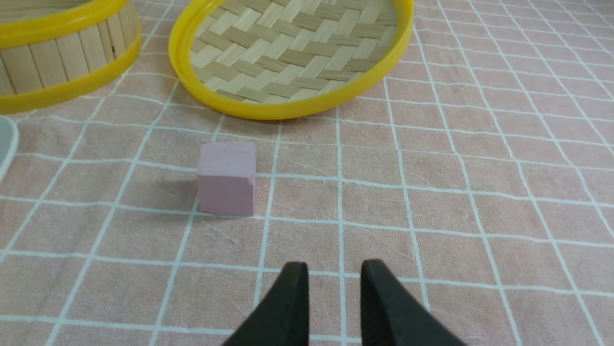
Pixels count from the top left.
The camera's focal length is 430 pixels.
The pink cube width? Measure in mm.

About 34 mm

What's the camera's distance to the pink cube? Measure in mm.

About 270 mm

